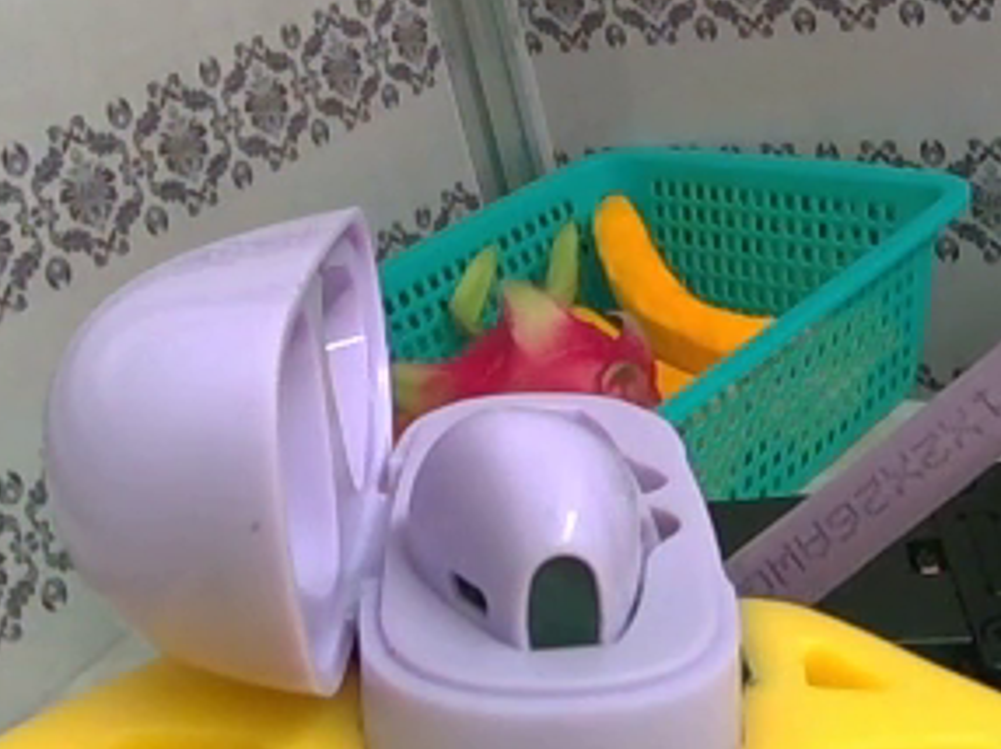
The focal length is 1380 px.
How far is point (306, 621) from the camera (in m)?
0.067
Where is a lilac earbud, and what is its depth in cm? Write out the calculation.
Pixel: (533, 533)
Edge pixels: (422, 470), (641, 579)
Size in the image = √((641 − 422)² + (579 − 470)²) = 245 px
Physical size ≈ 1.3 cm
Depth = focal length × physical size ÷ size in the image = 1380 × 1.3 ÷ 245 = 7.3 cm
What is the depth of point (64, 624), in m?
0.627
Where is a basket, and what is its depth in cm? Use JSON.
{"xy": [750, 211], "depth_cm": 75.3}
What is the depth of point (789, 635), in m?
0.083
